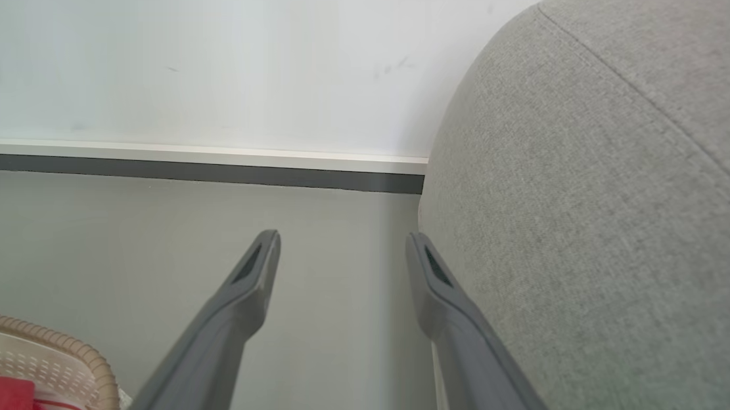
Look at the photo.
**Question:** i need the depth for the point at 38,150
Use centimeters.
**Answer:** 48.8

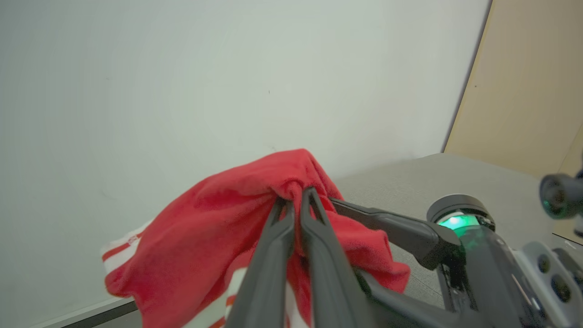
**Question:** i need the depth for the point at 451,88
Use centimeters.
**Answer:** 128.6

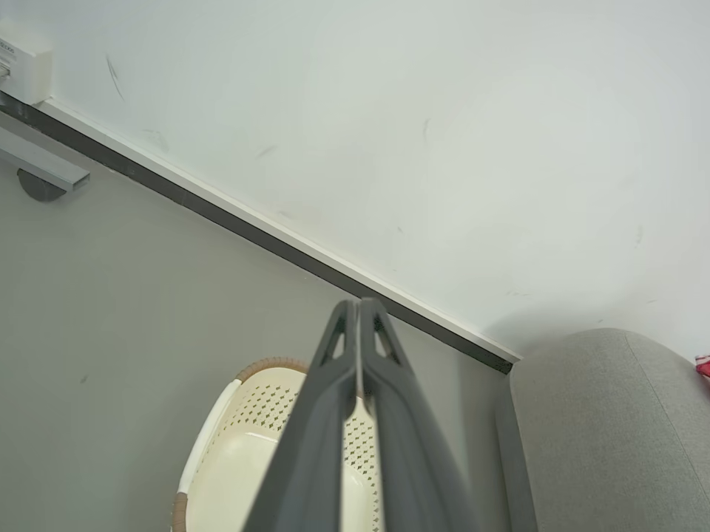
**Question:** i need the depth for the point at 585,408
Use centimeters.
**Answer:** 54.9

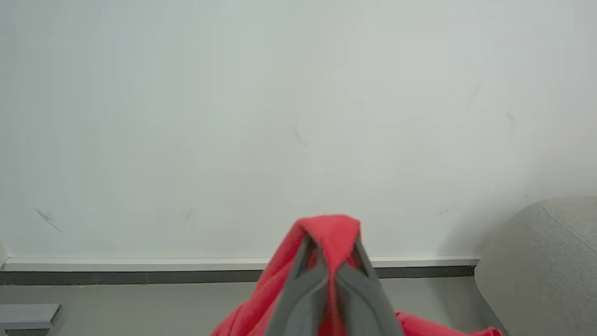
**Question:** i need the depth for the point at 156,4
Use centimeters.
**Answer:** 50.1

